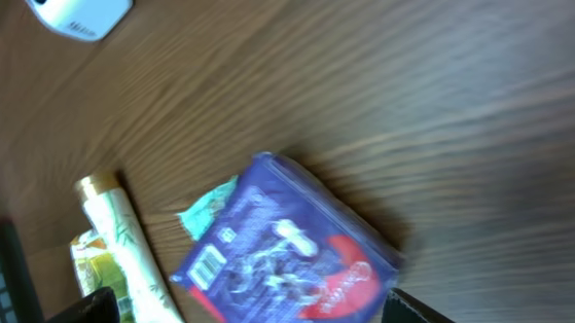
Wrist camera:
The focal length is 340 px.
Operator: Which one is more in the foreground, the barcode at x=211, y=261 or the packet at x=288, y=268?
A) the barcode
B) the packet
Robot: B) the packet
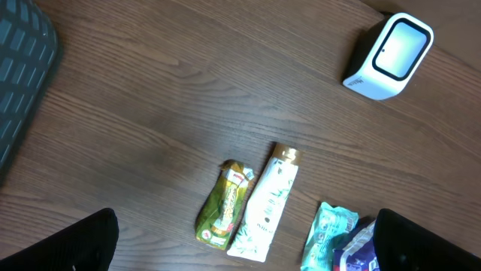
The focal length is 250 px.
Operator: Which one is more in the foreground, the grey basket or the green packet at x=219, y=213?
A) the green packet
B) the grey basket
Robot: B) the grey basket
